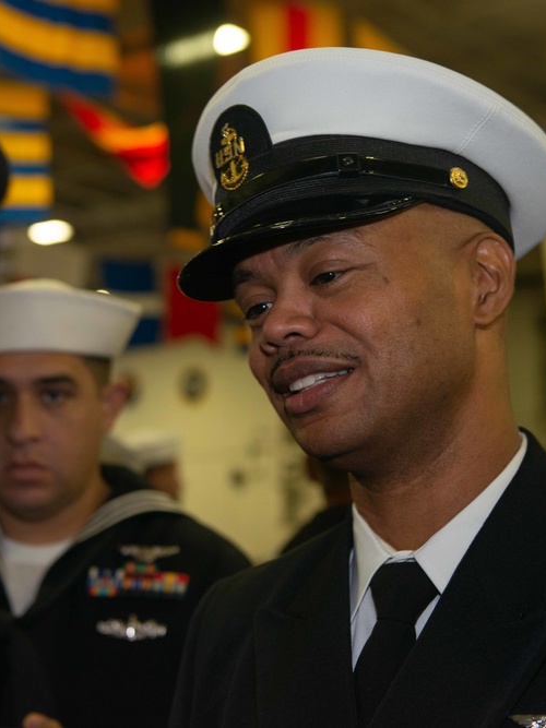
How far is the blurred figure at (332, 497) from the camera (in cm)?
277.2
